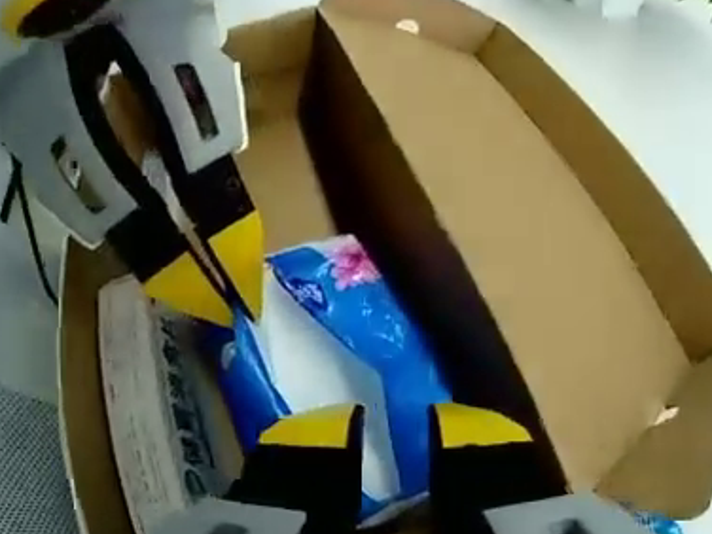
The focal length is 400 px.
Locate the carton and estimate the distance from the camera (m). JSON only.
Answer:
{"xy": [146, 408], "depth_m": 0.135}

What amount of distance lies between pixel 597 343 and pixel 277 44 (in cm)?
25.5

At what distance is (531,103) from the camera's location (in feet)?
0.83

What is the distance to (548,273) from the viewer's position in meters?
0.15

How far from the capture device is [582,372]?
0.397 feet

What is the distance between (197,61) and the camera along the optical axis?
104 millimetres

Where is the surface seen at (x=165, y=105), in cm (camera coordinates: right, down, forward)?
(-6.0, -4.8, 10.6)

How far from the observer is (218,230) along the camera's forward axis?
0.13 m

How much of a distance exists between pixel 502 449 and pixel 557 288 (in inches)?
3.40

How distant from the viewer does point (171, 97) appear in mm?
105

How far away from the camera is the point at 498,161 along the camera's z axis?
187mm

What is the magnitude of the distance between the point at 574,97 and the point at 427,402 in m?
0.22

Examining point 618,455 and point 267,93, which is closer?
point 618,455

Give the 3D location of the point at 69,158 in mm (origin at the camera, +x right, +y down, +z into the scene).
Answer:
(-87, -30, 94)

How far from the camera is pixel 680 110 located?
0.28 m

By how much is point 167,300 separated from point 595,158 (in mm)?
249

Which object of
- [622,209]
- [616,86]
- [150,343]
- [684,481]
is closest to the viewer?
[684,481]

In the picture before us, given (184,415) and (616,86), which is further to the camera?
(616,86)

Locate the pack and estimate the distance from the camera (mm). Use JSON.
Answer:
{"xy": [355, 351], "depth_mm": 158}
